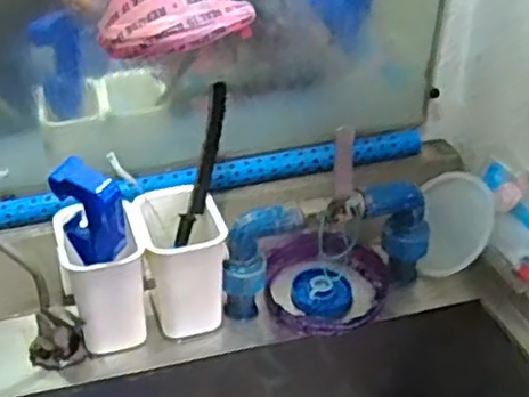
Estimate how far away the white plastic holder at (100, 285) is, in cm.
68.9
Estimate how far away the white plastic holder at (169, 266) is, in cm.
70.2
